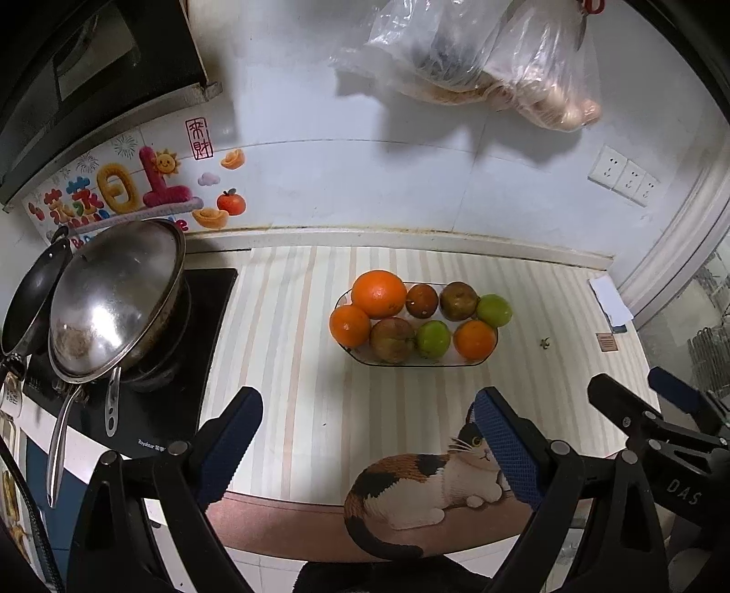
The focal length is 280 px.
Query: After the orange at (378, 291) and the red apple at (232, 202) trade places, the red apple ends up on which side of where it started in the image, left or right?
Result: Right.
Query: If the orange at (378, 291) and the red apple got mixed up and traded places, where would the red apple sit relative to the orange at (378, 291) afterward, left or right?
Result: Right.
